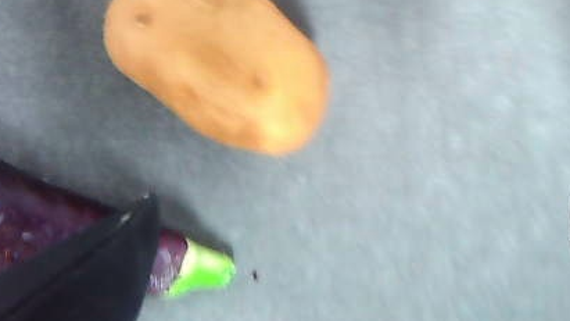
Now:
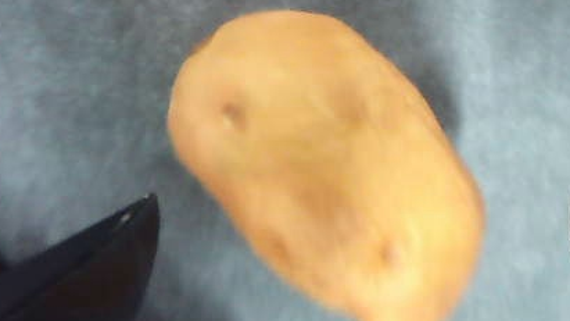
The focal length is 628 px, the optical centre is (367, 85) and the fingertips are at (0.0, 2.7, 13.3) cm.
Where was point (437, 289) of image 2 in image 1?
[297, 102]
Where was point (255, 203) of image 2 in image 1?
[167, 66]
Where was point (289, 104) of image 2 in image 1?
[174, 2]
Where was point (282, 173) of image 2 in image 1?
[179, 42]
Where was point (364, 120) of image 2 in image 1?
[224, 3]
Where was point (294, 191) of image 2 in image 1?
[189, 51]
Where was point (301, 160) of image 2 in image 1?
[190, 32]
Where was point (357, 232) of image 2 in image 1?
[234, 69]
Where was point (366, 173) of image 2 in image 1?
[232, 33]
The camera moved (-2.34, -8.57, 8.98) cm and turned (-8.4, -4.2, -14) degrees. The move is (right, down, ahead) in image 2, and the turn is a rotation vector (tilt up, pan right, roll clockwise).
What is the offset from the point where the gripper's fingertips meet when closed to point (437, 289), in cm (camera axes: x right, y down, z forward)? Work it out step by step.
In image 1: (297, 102)
Lens distortion: small
Corrected for the turn = (297, 102) rotated by (8.4, 4.2, 14) degrees = (352, -1)
Parallax in y = -1 − 289 = -290 px
Pixels from centre = -1 − 85 = -86 px
Depth = (focal length × move down − pixels from centre × move ahead) / parallax = (628 × (-8.57) − (-86) × 8.98) / (-290) = (-5381.96 − (-772.28)) / (-290) = -4609.68 / (-290) = 15.9 cm
Right of the camera = (x − centre x) × depth / focal length = (437 − 367) × 15.9 / 628 = 1.8 cm
Down from the camera = (y − centre y) × depth / focal length = (289 − 85) × 15.9 / 628 = 5.2 cm
Offset = (right, down, depth) − fingertips = (1.8, 5.2, 15.9) − (0.0, 2.7, 13.3) = (1.8, 2.5, 2.6) cm
Would the fingertips close on that exact spot? no
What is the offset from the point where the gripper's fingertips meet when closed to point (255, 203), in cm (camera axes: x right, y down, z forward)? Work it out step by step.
In image 1: (167, 66)
Lens distortion: small
Corrected for the turn = (167, 66) rotated by (8.4, 4.2, 14) degrees = (234, -68)
Parallax in y = -68 − 203 = -271 px
Pixels from centre = -68 − 85 = -153 px
Depth = (focal length × move down − pixels from centre × move ahead) / parallax = (628 × (-8.57) − (-153) × 8.98) / (-271) = (-5381.96 − (-1373.94)) / (-271) = -4008.02 / (-271) = 14.8 cm
Right of the camera = (x − centre x) × depth / focal length = (255 − 367) × 14.8 / 628 = -2.6 cm
Down from the camera = (y − centre y) × depth / focal length = (203 − 85) × 14.8 / 628 = 2.8 cm
Offset = (right, down, depth) − fingertips = (-2.6, 2.8, 14.8) − (0.0, 2.7, 13.3) = (-2.6, 0.1, 1.5) cm
Would the fingertips close on that exact spot? maybe
